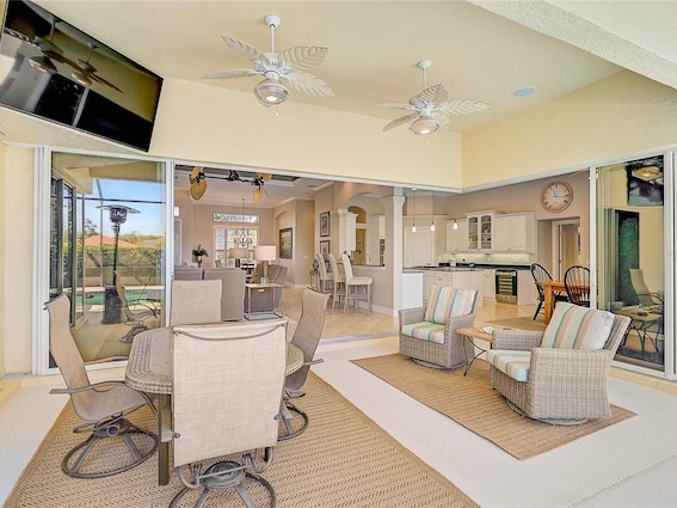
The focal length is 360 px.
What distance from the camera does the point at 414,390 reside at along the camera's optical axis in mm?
3415

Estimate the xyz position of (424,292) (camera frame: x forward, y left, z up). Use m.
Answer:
(8.77, -2.05, -0.92)

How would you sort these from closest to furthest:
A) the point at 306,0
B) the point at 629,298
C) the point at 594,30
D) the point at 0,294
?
1. the point at 594,30
2. the point at 306,0
3. the point at 0,294
4. the point at 629,298

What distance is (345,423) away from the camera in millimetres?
2741

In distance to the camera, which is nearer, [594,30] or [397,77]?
[594,30]

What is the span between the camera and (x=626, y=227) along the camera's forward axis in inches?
158

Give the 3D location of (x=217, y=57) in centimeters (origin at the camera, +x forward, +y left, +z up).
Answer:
(343, 116, 187)

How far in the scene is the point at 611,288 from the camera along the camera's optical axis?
4108 mm

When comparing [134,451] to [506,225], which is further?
[506,225]

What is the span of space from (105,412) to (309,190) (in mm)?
8771

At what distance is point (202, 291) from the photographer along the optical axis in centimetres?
336

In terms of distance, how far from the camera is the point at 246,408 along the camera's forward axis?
166cm

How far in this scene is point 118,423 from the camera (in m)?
2.38

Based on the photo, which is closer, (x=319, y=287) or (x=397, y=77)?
(x=397, y=77)

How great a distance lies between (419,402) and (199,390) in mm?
2181

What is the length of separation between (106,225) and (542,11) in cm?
411

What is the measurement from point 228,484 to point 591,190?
467cm

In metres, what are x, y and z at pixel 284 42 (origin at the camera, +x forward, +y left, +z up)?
(3.16, 0.47, 1.85)

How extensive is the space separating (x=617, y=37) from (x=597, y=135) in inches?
82.7

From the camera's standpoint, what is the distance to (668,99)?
351 cm

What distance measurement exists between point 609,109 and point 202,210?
11.4m

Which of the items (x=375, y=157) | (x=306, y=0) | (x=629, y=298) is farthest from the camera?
(x=375, y=157)

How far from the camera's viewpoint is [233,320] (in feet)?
18.9
